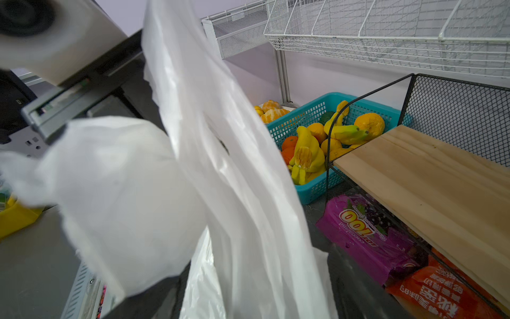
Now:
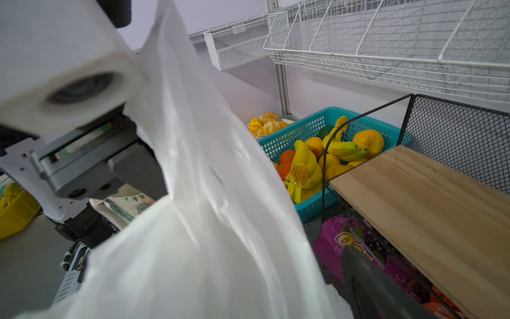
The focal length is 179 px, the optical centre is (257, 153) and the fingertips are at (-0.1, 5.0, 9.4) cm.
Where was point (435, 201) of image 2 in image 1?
[434, 174]
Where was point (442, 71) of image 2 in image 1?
[443, 49]
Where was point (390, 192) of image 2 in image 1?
[391, 168]
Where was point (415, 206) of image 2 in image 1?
[415, 179]
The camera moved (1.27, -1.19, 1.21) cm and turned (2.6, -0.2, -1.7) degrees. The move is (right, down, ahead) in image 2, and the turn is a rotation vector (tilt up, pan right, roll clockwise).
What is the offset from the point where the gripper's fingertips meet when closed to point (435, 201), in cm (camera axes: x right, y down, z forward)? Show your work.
In image 1: (434, 174)
Lens distortion: small, but non-square pixels can throw off triangulation
Depth ≈ 22.2 cm
Right of the camera ≈ 22.1 cm
Down from the camera ≈ 5.5 cm
Offset = (right, down, depth) - fingertips = (22.1, 5.5, 22.2) - (-0.1, 5.0, 9.4) = (22.2, 0.5, 12.8) cm
Between the fingers? no
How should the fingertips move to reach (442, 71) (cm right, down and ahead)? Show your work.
In image 1: (443, 49)
Lens distortion: small
With the camera's turn undone = (443, 49) rotated by (-2.6, 0.2, 1.7) degrees = (443, 65)
Parallax in y = 65 - 71 = -6 px, too small to triangulate
Depth ≈ 19.8 cm
Right of the camera ≈ 20.6 cm
Down from the camera ≈ -8.6 cm
Offset = (right, down, depth) - fingertips = (20.6, -8.6, 19.8) - (-0.1, 5.0, 9.4) = (20.7, -13.6, 10.4) cm
Between the fingers? no
